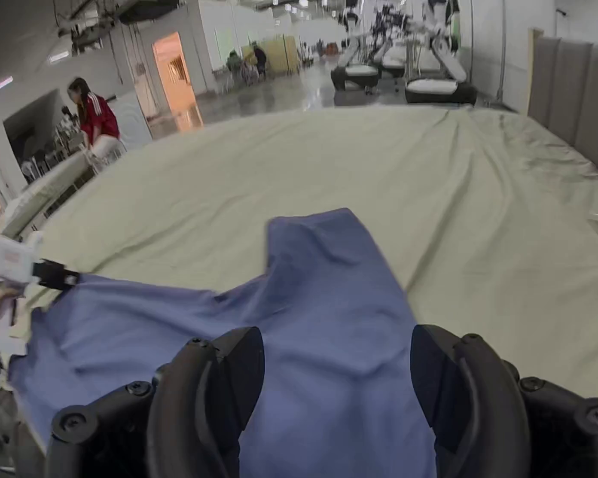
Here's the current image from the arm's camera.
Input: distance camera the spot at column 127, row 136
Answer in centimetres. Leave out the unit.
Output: 223
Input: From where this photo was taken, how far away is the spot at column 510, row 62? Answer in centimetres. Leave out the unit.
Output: 153
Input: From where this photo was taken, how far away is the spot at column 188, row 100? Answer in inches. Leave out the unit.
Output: 253
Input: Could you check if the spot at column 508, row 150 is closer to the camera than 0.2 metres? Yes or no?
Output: No
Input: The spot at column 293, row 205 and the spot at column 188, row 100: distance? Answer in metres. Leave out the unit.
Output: 8.18
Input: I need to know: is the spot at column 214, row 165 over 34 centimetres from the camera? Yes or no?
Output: Yes
